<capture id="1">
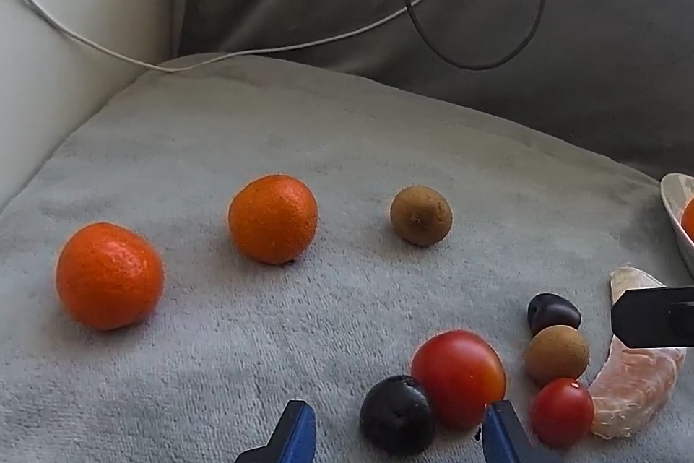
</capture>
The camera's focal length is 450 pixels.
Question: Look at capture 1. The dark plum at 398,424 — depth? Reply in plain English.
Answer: The estimated depth of the dark plum at 398,424 from the camera is 5.0 inches.

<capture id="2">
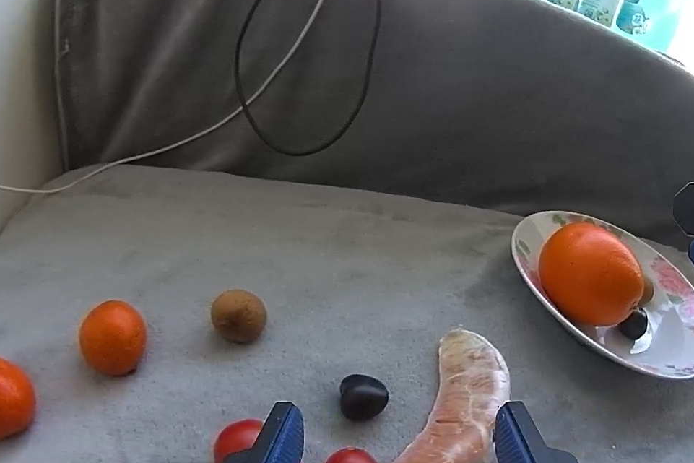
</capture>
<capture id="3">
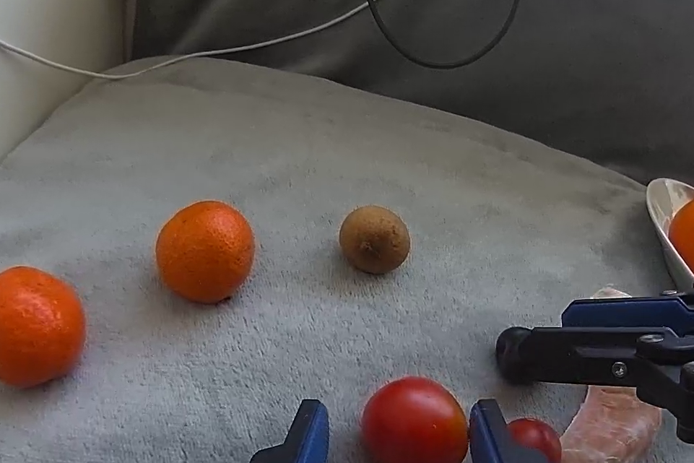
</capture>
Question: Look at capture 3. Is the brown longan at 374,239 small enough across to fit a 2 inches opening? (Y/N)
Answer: Y

